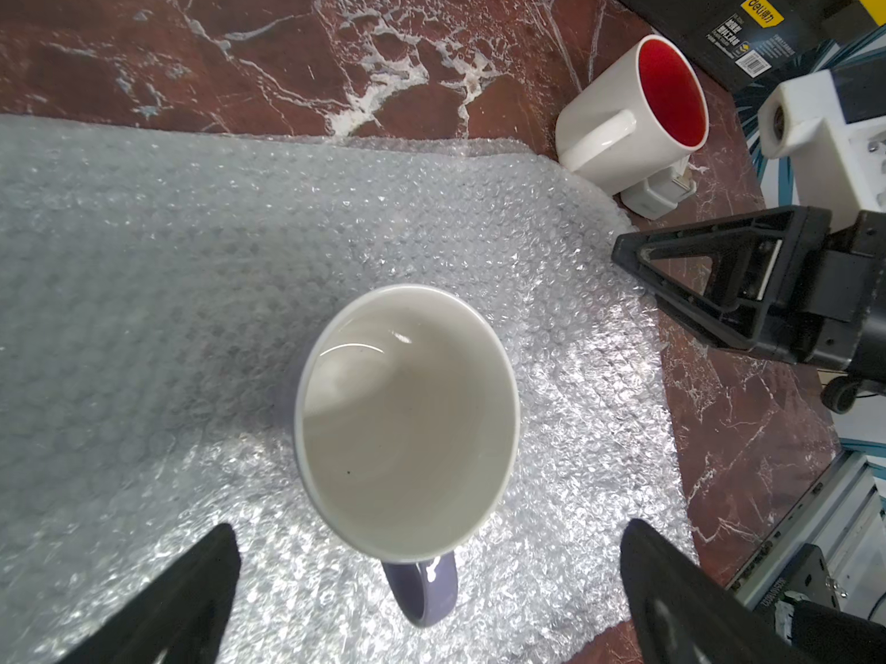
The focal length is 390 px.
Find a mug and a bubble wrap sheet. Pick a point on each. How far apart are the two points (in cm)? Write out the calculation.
Mug: pixel (635, 123), depth ~ 26.5 cm
Bubble wrap sheet: pixel (114, 274), depth ~ 17.3 cm
Offset across the image ~ 30.2 cm
Depth offset = 26.5 - 17.3 = 9.2 cm
Distance = sqrt(offset across the image**2 + depth offset**2) = sqrt(30.2**2 + 9.2**2) = 31.6 cm
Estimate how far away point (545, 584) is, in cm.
24.5
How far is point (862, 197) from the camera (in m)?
0.183
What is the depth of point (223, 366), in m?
0.186
